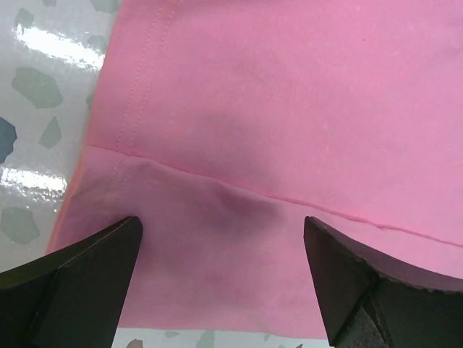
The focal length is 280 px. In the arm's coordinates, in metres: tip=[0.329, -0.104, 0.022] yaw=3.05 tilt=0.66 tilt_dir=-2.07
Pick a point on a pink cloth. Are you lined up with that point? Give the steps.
Pink cloth: at (249, 116)
Going straight down, the gripper lands at: (213, 212)
Error right in the picture ≈ 0.020 m
Error up in the picture ≈ 0.054 m
Picture right, in the arm's axes = (cos(yaw), sin(yaw)) = (cos(3.05), sin(3.05)) = (-0.996, 0.091)
Picture up, in the arm's axes = (-sin(yaw), cos(yaw)) = (-0.091, -0.996)
Move = error right × picture right + error up × picture up = 0.020 × (-0.996, 0.091) + 0.054 × (-0.091, -0.996) = (-0.025, -0.052) m
New position = tip + move = (0.329, -0.104) + (-0.025, -0.052) = (0.304, -0.156) m
Length of the move = √((-0.025)² + (-0.052)²) = 0.058 m
Lined up (within 0.02 m)? 0.058 ≥ 0.02, so no
